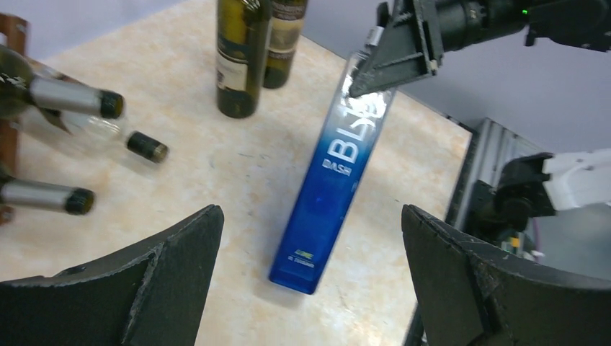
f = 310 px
To push the bottle at pixel (x=243, y=14) away from the gripper, which side of it should your hand go on, right or left, as seen from the camera? Answer: right
If I put my fingers on the right side of the black cap at pixel (x=145, y=145), from the camera's view, are they between the black cap at pixel (x=145, y=145) and the bottle at pixel (x=243, y=14)? Answer: yes
Which of the bottle at pixel (x=243, y=14) or the black cap at pixel (x=145, y=145) survives longer if the picture is cropped upward from its bottom? Answer: the bottle
